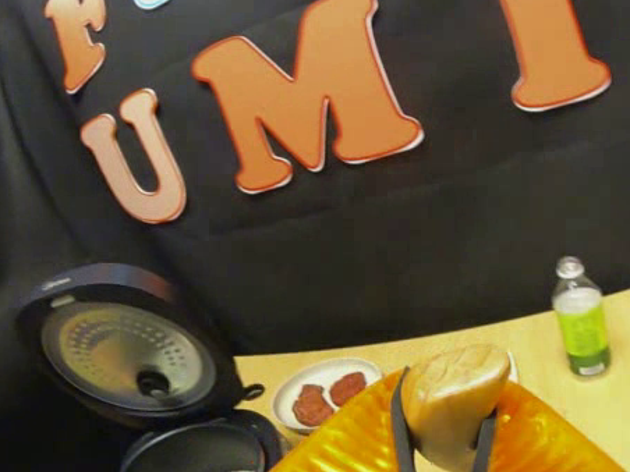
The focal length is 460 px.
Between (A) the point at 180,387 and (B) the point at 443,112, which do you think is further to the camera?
(B) the point at 443,112

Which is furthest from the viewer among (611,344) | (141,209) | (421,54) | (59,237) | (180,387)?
(59,237)

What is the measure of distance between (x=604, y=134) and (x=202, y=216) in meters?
0.795

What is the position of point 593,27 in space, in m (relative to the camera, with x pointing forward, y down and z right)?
(0.499, -0.354, 0.404)

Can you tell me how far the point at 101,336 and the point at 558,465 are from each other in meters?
0.449

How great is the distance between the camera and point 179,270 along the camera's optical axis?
1.055 m

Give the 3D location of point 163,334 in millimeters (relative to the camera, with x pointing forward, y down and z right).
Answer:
(431, 117, -160)

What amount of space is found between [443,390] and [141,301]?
0.354m

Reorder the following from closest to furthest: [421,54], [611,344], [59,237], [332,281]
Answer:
1. [611,344]
2. [421,54]
3. [332,281]
4. [59,237]

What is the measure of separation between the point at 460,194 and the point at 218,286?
1.984ft

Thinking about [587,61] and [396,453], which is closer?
[396,453]

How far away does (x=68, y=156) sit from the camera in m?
1.064

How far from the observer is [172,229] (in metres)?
0.999

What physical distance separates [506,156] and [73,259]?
1.159 m

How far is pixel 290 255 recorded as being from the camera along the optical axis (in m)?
0.889

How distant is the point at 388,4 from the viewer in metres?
0.607

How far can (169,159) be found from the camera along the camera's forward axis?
91.1 centimetres

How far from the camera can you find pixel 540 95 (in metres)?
0.580

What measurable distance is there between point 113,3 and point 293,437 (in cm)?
104.0

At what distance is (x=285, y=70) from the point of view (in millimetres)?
720

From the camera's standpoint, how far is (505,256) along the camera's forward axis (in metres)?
0.719

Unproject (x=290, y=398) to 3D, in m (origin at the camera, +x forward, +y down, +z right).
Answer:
(0.760, 0.333, -0.060)

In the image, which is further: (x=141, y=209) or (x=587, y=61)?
(x=141, y=209)
